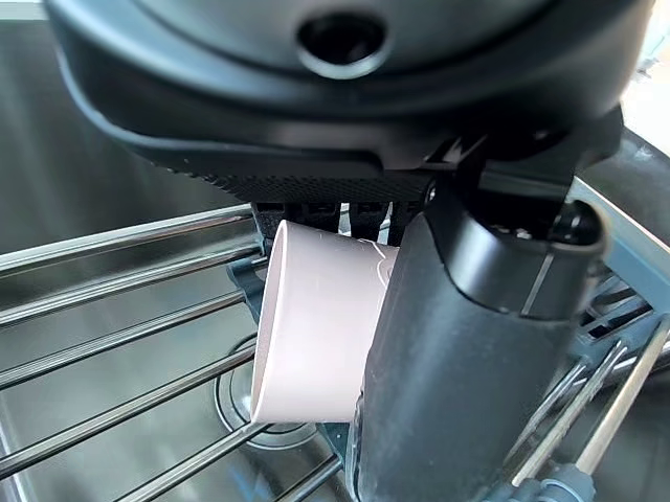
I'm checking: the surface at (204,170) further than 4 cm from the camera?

yes

